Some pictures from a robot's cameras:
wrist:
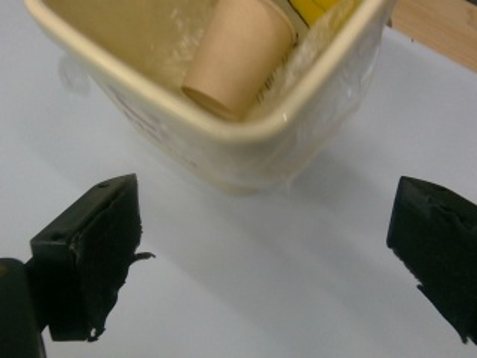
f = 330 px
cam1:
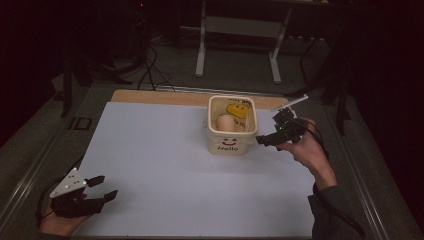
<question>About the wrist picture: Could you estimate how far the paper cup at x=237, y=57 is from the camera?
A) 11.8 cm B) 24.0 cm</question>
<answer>B) 24.0 cm</answer>
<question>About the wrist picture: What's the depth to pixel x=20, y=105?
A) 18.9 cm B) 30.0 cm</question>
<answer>B) 30.0 cm</answer>
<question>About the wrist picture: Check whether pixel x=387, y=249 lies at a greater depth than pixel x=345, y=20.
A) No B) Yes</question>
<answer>B) Yes</answer>
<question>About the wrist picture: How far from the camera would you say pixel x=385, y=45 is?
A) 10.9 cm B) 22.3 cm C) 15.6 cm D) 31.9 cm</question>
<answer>D) 31.9 cm</answer>
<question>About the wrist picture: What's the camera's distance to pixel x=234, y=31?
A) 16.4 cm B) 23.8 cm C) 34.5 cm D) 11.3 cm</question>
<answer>B) 23.8 cm</answer>
